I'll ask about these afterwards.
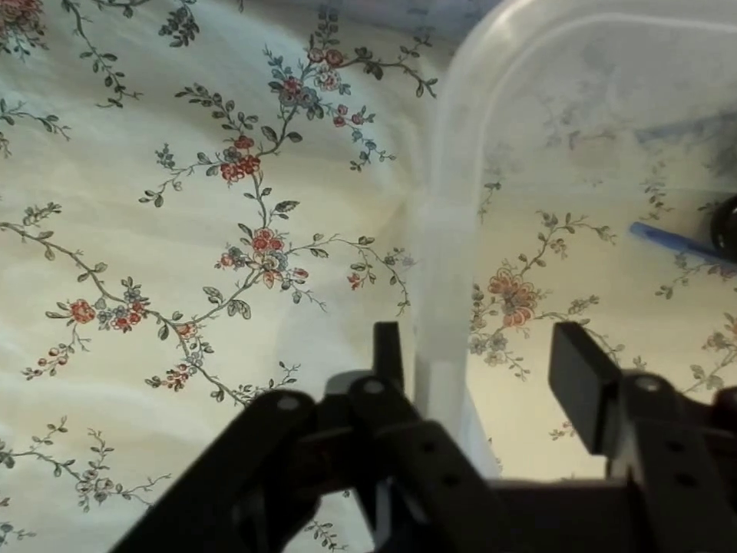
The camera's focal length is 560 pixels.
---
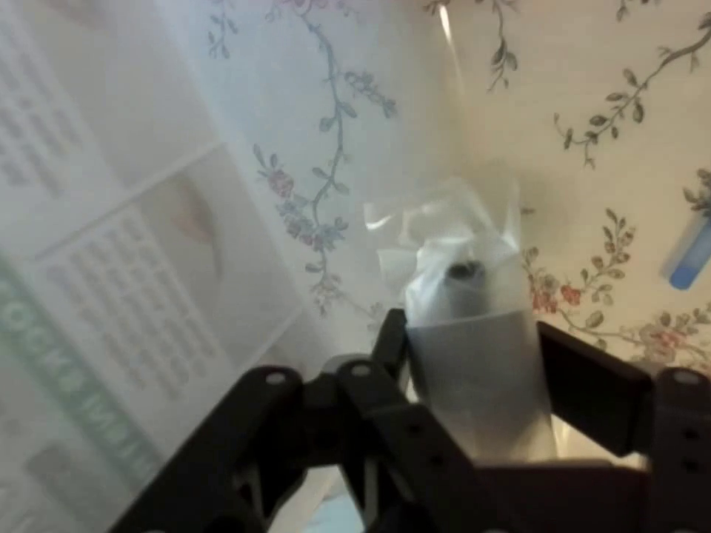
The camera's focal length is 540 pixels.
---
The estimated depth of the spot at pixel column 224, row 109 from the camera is 245 mm.
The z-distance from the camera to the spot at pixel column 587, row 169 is 207 mm.
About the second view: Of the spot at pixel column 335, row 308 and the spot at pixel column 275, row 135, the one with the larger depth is the spot at pixel column 335, row 308.
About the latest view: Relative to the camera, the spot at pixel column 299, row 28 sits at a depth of 216 mm.
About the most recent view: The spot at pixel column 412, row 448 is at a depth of 90 mm.
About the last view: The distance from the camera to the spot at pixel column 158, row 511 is 84 mm.
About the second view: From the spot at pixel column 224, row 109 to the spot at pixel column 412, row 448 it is 197 mm.
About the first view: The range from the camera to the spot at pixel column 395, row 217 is 366 mm.
